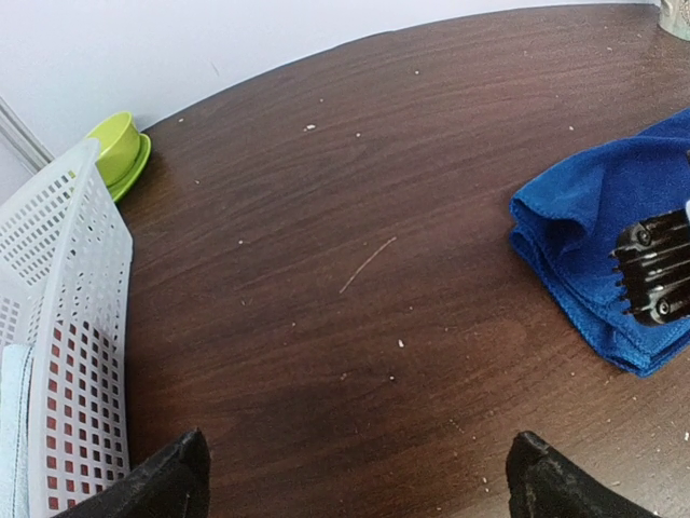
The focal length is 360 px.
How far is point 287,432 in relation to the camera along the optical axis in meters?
0.199

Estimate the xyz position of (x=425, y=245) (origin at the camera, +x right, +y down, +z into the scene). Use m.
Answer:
(0.049, -0.017, 0.246)

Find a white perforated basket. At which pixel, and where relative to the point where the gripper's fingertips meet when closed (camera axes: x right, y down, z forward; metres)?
(65,324), offset (-0.173, -0.021, 0.074)

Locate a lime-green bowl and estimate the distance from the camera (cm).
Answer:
(113, 146), 33.2 cm

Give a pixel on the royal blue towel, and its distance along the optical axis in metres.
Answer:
(588, 216), 0.193 metres

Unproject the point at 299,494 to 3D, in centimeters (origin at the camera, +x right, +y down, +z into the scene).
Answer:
(-3.1, 12.8, 17.9)

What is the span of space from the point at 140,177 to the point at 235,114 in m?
0.137

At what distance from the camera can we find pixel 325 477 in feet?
0.597

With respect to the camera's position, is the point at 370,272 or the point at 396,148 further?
the point at 396,148

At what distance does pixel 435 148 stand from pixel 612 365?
21.7 cm

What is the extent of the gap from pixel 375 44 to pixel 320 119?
17.3 centimetres

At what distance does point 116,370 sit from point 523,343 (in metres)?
0.277

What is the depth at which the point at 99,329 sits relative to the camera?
0.211 metres

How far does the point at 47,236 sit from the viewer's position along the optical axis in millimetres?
288

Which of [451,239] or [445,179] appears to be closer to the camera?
[451,239]

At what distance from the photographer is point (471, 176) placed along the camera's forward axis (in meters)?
0.269

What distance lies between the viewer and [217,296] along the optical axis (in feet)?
0.855

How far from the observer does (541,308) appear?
0.672 feet

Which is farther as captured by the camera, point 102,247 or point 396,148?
point 396,148

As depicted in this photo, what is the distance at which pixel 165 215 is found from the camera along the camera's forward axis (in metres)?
0.325
